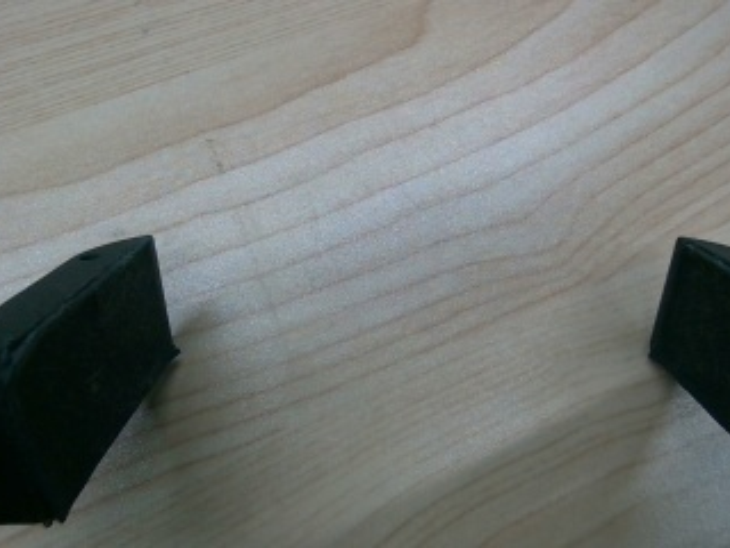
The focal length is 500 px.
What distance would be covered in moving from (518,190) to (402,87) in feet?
0.136

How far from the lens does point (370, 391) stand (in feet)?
0.362

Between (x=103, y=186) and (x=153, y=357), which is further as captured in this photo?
(x=103, y=186)

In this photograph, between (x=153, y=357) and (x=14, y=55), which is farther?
(x=14, y=55)

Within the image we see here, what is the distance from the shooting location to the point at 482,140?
128mm

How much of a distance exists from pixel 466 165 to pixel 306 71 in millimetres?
49

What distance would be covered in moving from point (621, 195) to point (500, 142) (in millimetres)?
34

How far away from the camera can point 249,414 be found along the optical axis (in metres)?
0.108

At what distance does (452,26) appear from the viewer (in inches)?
5.44

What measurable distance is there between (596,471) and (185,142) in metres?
0.124

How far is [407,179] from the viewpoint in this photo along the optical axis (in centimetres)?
12.5

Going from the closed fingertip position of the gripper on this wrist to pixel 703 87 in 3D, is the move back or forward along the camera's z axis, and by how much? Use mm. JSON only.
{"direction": "forward", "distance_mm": 24}

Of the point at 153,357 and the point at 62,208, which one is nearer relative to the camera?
the point at 153,357

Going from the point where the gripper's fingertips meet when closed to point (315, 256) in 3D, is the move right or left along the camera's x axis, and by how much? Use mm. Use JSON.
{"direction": "left", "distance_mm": 25}

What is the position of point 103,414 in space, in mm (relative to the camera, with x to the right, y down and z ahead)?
(-38, 21, 73)

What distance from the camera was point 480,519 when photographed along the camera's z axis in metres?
0.104

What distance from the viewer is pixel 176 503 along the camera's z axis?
10.3 cm

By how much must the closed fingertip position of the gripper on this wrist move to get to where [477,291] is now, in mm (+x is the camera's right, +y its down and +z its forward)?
(13, -2, 5)

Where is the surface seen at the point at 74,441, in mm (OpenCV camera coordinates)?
(-39, 23, 67)

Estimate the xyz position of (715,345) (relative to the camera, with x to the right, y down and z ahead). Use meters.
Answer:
(0.057, 0.012, 0.078)

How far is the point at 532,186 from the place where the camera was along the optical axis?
125 millimetres

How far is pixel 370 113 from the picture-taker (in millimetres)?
129

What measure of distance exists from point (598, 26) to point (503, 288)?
0.278 feet

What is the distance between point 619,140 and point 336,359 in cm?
9.4

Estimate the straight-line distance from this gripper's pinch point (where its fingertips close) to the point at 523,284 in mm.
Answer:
25
